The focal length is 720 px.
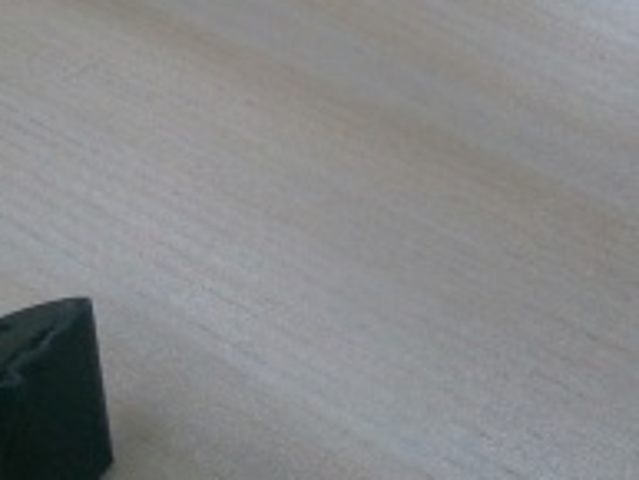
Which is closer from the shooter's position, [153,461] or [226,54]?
[153,461]

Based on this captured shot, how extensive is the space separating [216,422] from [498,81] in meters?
0.078

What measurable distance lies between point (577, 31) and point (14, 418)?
11.6 centimetres

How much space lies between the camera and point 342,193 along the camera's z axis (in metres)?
0.123

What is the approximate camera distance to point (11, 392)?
2.77 inches

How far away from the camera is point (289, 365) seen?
11.0 centimetres

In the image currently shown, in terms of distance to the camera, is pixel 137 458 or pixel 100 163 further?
pixel 100 163

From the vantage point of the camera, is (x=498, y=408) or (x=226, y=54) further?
(x=226, y=54)

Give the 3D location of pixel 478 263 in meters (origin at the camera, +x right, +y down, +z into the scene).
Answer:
(0.026, 0.004, 0.115)

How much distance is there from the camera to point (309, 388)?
0.354 feet

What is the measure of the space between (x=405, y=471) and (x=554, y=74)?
0.077 meters

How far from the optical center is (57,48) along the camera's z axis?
14.3 centimetres

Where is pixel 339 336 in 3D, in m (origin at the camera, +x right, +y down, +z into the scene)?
(0.003, 0.015, 0.111)

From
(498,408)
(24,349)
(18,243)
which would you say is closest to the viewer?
(24,349)

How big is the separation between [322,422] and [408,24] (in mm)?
78

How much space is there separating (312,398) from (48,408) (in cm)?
4.1

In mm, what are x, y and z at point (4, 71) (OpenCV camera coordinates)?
(-58, -31, 141)

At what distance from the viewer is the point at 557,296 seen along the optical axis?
0.364ft

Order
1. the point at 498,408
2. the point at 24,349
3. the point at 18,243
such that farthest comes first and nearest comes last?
the point at 18,243 > the point at 498,408 > the point at 24,349

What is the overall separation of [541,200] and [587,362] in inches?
1.14

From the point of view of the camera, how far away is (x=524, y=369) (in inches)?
4.18

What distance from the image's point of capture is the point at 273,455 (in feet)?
0.341

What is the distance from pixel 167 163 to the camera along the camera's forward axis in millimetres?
129
